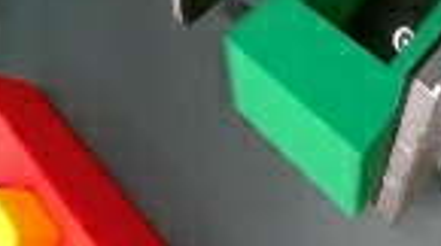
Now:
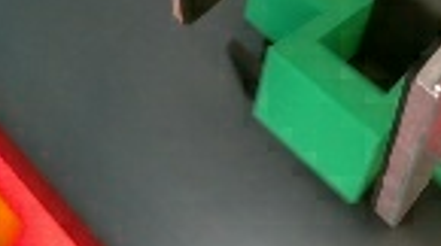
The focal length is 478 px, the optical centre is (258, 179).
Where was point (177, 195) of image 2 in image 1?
[214, 168]
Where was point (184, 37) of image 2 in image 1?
out of view
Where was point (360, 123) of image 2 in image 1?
[337, 132]
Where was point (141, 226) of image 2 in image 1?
[184, 203]
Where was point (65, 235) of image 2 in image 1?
[95, 243]
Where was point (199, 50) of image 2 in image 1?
out of view
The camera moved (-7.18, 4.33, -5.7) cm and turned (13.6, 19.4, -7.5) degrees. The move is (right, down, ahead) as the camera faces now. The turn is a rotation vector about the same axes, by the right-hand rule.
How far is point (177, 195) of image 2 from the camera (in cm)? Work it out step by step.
In image 1: (214, 168)
Lens distortion: small
Corrected for the turn = (214, 168) rotated by (-13.6, -19.4, 7.5) degrees = (29, 270)
Disparity in x = 29 - 177 = -148 px
Pixels from centre = 29 - 258 = -229 px
Depth = (focal length * move right - pixels from centre * move ahead) / disparity = (478 * (-7.18) - (-229) * (-5.7)) / (-148) = (-3432.04 - 1305.3) / (-148) = -4737.34 / (-148) = 32.0 cm
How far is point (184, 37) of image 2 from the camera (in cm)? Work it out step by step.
In image 1: out of view, so can't triangulate
Depth ~ 34.3 cm
